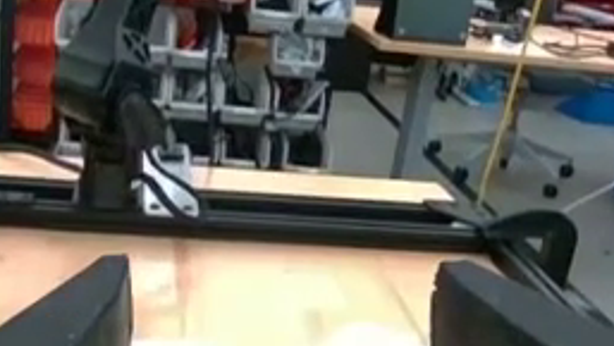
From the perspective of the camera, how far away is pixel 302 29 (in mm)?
2252

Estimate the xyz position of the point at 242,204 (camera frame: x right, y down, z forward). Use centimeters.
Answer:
(-6.6, 3.0, 75.3)

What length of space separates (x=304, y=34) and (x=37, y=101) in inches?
42.24

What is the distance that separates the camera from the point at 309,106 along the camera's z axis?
2.386 metres

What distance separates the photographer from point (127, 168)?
690 millimetres

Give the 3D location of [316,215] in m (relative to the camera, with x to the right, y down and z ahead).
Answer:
(0.006, 0.042, 0.766)

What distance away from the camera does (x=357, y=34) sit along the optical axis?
2312 millimetres

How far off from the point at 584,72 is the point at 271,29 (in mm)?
925

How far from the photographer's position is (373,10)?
8.321ft

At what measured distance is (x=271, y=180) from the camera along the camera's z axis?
33.26 inches

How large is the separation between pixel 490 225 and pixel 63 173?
421 millimetres

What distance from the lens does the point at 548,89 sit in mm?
3968

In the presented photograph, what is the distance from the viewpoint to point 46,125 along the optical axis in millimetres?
2739

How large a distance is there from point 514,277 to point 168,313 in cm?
32.7

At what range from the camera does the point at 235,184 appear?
809mm

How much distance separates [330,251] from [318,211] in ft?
0.210

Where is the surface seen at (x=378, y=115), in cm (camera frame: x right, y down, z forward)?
(33.1, -28.3, 384.8)

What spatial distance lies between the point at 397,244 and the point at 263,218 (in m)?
0.129
